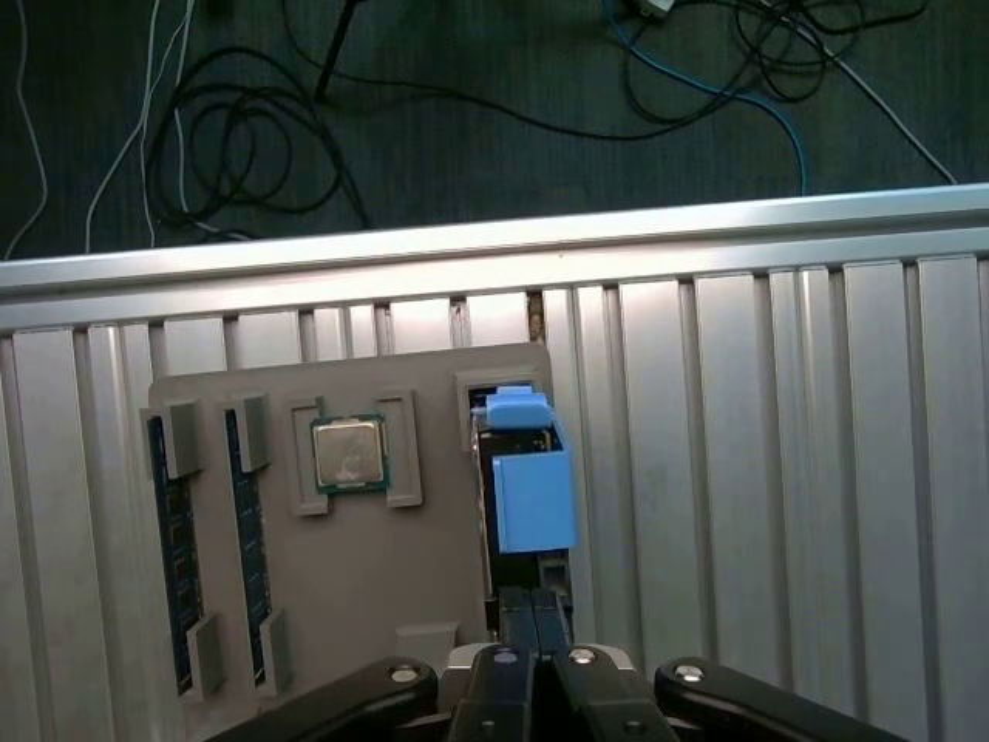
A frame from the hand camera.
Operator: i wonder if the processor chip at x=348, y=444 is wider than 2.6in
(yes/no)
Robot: No.
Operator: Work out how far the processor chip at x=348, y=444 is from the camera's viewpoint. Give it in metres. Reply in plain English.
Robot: Looking through the camera, the processor chip at x=348, y=444 is about 0.300m away.
